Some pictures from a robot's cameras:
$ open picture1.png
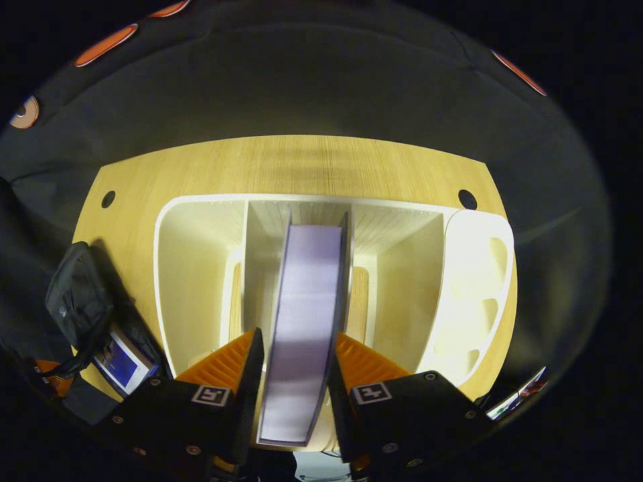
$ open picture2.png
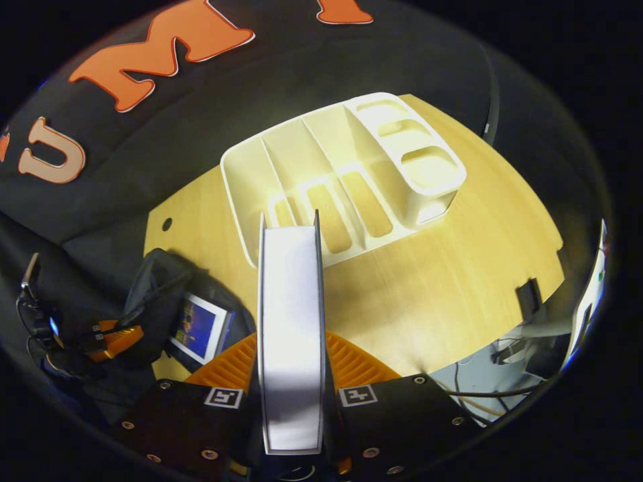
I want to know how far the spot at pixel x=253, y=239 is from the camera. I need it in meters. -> ~0.332 m.
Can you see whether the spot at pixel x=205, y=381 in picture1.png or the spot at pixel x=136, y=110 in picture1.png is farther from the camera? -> The spot at pixel x=136, y=110 in picture1.png.
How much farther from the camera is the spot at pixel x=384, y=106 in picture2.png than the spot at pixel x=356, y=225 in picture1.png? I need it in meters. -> 0.098 m.
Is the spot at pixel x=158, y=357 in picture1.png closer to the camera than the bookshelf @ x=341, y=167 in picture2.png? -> Yep.
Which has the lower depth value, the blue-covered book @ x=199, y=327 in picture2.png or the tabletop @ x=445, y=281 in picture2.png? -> The tabletop.
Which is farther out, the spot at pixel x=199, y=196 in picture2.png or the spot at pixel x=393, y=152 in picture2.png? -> The spot at pixel x=199, y=196 in picture2.png.
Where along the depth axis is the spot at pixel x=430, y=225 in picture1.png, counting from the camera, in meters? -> ~0.187 m.
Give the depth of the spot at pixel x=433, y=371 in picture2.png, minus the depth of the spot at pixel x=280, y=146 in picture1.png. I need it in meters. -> -0.130 m.
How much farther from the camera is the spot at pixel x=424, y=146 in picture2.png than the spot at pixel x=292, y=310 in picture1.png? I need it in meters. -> 0.137 m.
